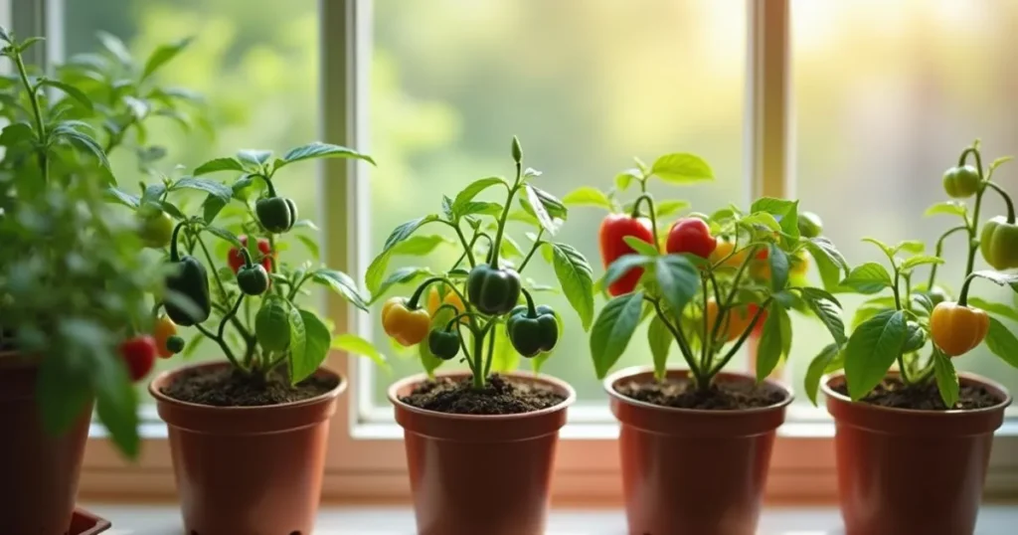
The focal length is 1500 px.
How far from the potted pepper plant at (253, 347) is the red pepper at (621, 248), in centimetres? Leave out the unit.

28.6

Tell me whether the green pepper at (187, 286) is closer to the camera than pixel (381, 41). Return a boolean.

True

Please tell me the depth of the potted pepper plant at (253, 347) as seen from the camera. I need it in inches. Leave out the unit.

44.3

